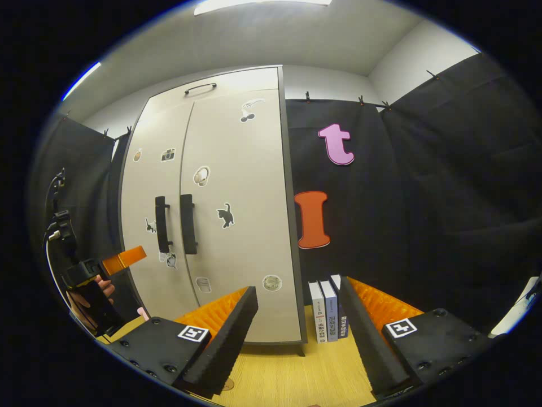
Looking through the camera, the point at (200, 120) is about 41.9 centimetres away.
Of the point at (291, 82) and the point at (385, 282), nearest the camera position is the point at (385, 282).
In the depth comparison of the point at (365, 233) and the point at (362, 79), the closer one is the point at (365, 233).
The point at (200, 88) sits 46.3 centimetres from the camera.
